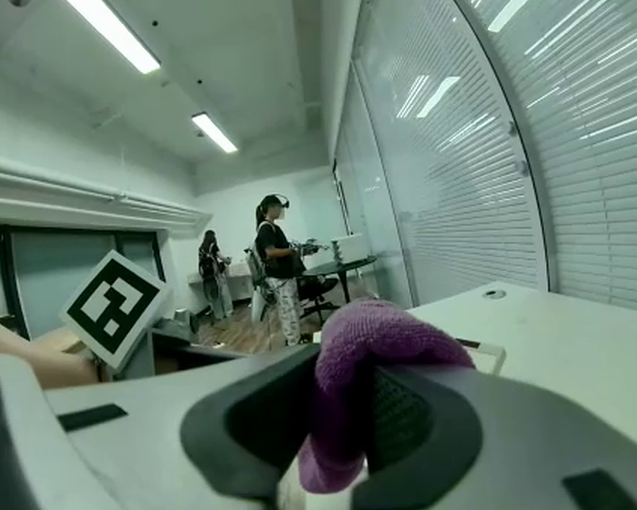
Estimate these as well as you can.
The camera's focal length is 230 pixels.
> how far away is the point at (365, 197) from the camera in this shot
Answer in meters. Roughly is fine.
The camera is 2.27 m from the point at (365, 197).
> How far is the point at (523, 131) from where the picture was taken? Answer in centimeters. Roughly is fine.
39 cm, roughly.
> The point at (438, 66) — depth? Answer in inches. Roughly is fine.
Its depth is about 23 in.
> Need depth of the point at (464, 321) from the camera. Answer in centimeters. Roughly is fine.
About 46 cm.
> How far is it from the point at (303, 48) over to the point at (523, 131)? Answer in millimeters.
~3152 mm
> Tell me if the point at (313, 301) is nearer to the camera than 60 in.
No
